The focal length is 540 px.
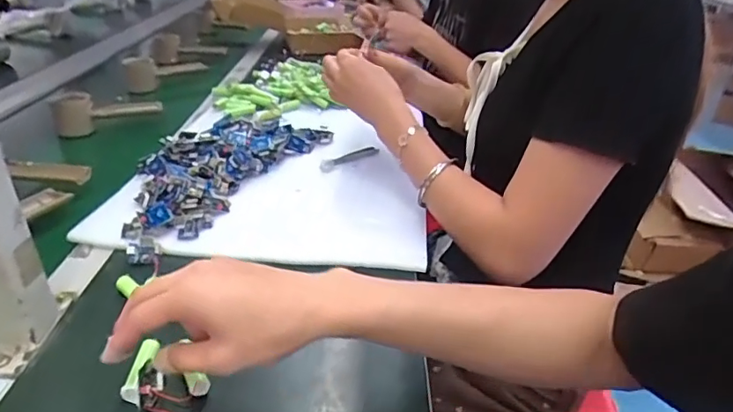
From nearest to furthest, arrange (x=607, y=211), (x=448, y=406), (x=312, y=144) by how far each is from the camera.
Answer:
(x=607, y=211) < (x=448, y=406) < (x=312, y=144)

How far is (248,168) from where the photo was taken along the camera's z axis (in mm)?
679

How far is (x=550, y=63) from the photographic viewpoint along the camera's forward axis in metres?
0.583

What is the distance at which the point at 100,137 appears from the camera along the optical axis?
2.760 feet

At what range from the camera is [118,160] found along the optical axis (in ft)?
2.807

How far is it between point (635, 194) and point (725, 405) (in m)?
0.277

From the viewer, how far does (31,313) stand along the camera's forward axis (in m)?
0.414

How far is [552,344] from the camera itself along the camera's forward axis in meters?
0.388

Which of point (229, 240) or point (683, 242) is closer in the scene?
point (229, 240)

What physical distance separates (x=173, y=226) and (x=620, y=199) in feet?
1.509

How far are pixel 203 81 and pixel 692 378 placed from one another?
3.409 ft

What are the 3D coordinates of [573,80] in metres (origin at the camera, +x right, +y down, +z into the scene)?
(0.225, -0.136, 0.588)

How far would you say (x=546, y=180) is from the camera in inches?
20.46

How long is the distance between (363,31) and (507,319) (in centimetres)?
103.3

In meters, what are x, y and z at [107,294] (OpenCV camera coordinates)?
(-0.230, 0.079, 0.483)

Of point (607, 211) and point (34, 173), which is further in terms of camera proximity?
point (34, 173)

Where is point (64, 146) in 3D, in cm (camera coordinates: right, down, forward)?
(-46.9, -9.2, 84.4)

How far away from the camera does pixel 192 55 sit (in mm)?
1187

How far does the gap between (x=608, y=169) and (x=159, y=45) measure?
1.069 metres

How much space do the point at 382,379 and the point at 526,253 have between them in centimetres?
21.9

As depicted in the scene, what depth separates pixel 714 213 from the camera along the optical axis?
61.85 inches

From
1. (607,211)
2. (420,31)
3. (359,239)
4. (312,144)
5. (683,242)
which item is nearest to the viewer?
(607,211)

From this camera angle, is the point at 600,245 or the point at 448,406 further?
the point at 448,406
